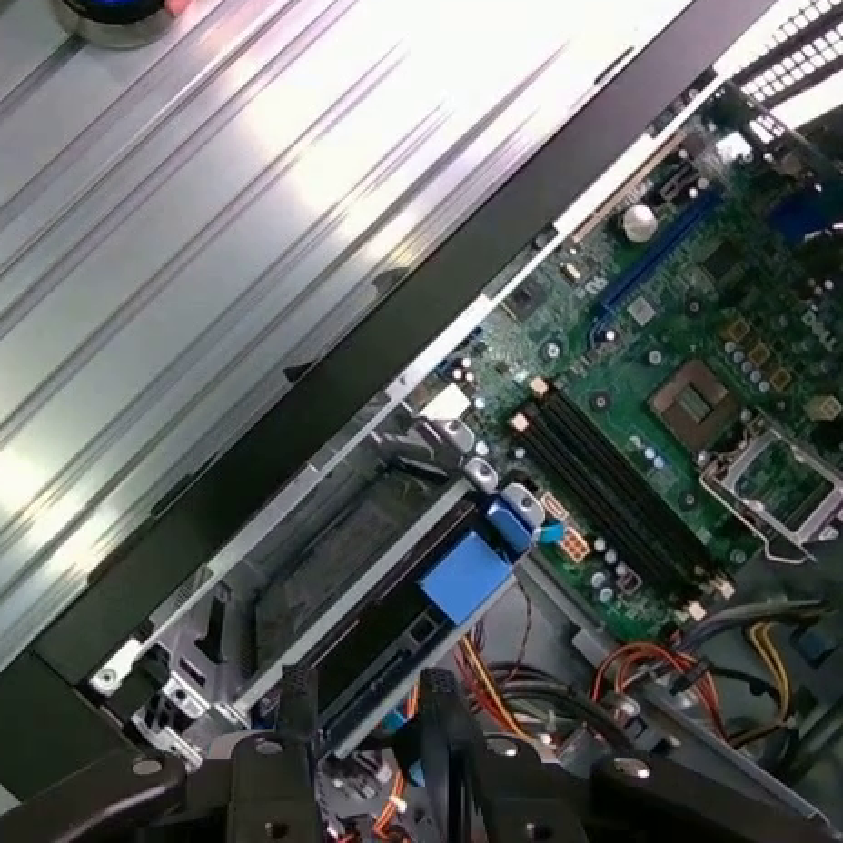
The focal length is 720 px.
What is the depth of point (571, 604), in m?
0.398
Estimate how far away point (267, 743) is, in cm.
11.0
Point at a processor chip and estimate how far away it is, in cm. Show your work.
Location: (696, 407)
Edge pixels: (671, 378), (720, 435)
Apparent size = √((720 - 671)² + (435 - 378)²) = 75 px
Actual size ≈ 4.2 cm
Distance from the camera = focal length · actual size / apparent size = 720 · 4.2 / 75 = 40.3 cm
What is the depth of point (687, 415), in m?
0.391
